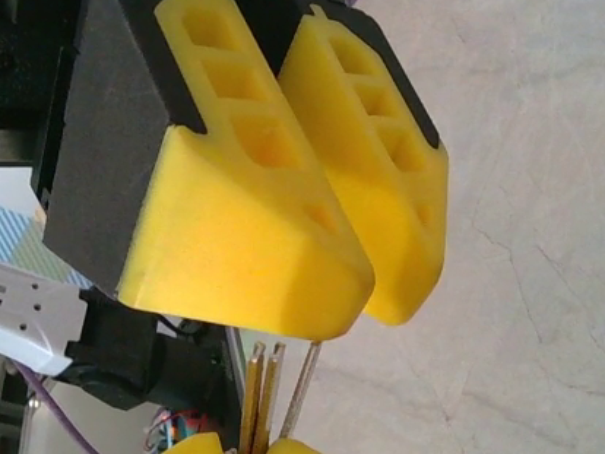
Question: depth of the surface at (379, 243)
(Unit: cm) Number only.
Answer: 11

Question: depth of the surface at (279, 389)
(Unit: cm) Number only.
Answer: 45

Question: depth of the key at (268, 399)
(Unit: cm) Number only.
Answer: 9

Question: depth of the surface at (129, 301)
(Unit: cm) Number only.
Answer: 9

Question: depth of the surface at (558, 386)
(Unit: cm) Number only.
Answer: 29

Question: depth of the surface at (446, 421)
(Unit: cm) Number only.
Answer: 33

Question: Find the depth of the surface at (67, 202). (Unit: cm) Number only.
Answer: 11

